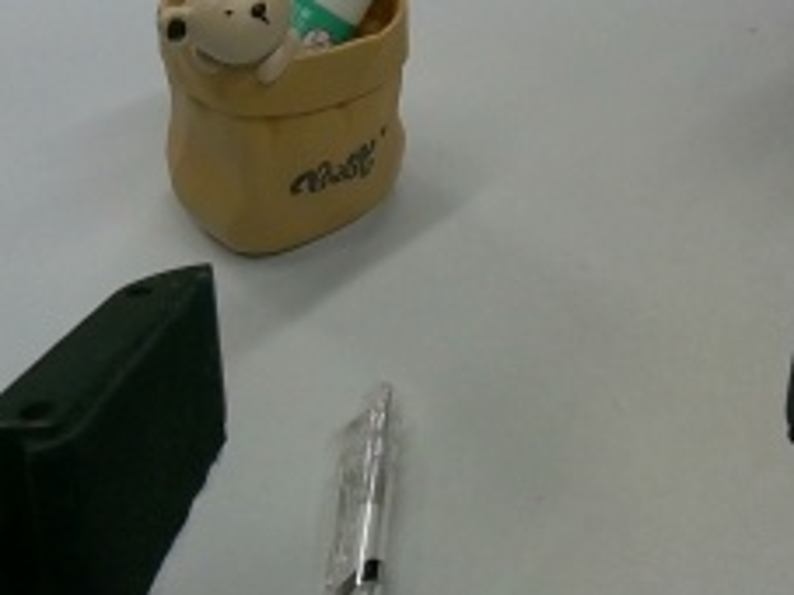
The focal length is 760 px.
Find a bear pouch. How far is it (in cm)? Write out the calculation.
Location: (285, 148)
Opposite edges: (170, 165), (397, 96)
Apparent span = √((397 - 170)² + (165 - 96)²) = 237 px
Real span ≈ 8.0 cm
Depth = focal length · real span / apparent span = 760 · 8.0 / 237 = 25.7 cm
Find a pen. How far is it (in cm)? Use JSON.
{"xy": [351, 582], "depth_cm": 18.8}
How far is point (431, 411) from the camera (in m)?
0.231
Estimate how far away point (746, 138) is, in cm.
34.1
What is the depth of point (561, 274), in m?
0.274
